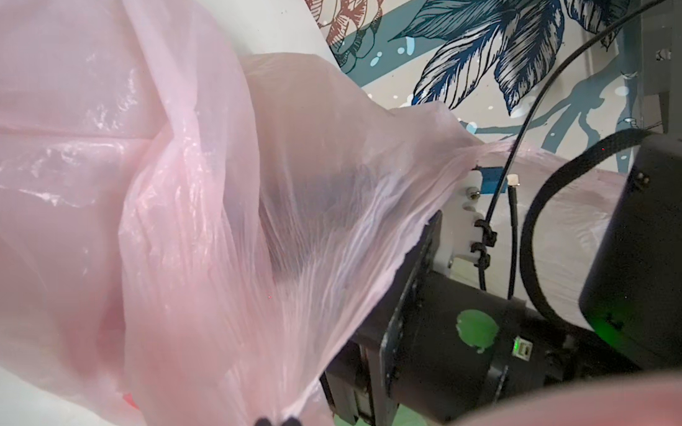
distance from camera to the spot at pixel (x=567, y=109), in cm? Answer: 74
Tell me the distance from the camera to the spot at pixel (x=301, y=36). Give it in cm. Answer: 53
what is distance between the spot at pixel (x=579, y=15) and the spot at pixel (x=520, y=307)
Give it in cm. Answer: 59
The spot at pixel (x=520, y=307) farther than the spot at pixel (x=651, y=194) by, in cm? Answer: 5
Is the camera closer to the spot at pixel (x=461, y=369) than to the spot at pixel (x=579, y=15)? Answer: Yes
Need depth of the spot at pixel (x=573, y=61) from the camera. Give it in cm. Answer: 68
